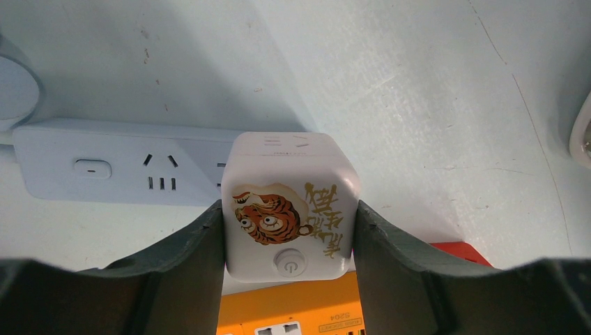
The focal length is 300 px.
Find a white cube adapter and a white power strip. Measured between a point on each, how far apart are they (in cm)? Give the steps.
White cube adapter: at (290, 179), depth ~ 11.6 cm
White power strip: at (89, 160), depth ~ 16.3 cm
Gap in the image plane ~ 11.1 cm
Depth gap = 16.3 - 11.6 = 4.7 cm
Distance = sqrt(gap in the image plane**2 + depth gap**2) = sqrt(11.1**2 + 4.7**2) = 12.1 cm
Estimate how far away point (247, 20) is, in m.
0.169
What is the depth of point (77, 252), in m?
0.213
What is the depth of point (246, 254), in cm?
12.5
